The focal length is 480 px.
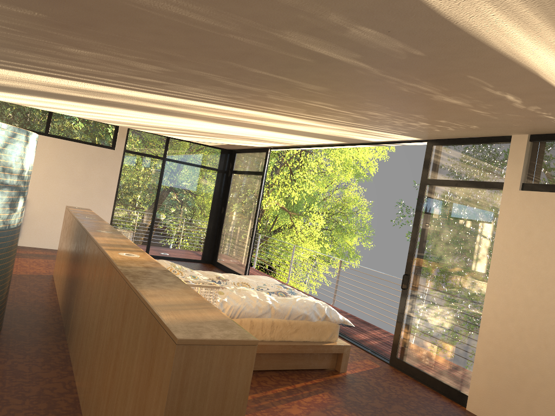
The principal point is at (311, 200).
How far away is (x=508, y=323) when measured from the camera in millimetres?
4018

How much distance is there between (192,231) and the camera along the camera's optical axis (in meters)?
10.0

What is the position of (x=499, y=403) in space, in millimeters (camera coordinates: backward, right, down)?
(-3968, 1559, 1678)

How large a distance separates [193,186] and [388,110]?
7.55 m

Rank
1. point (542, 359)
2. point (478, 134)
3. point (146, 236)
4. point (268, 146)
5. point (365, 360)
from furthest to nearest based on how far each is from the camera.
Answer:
point (146, 236), point (268, 146), point (365, 360), point (478, 134), point (542, 359)

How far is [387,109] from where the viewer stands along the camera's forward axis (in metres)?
2.94

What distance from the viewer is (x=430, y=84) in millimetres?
2108

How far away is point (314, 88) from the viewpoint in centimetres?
233

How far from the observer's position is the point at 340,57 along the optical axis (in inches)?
66.3

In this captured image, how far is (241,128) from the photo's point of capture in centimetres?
484

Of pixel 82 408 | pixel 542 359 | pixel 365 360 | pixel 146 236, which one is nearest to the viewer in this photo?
pixel 82 408

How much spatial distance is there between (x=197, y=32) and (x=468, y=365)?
3.92 metres

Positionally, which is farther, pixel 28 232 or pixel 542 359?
pixel 28 232

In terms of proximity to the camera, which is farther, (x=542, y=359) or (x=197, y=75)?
(x=542, y=359)

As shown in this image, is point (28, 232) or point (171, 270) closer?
point (171, 270)

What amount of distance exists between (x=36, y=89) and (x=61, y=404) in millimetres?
1955

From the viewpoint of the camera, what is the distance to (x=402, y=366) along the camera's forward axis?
500cm

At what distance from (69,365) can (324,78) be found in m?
3.06

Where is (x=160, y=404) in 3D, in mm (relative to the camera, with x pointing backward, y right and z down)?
(-1690, -533, 718)

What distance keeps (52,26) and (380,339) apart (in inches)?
219

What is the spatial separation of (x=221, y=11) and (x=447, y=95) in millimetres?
1446

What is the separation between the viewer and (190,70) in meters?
2.03

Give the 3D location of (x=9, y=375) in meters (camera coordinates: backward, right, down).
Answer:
(-3.31, -2.09, 1.21)
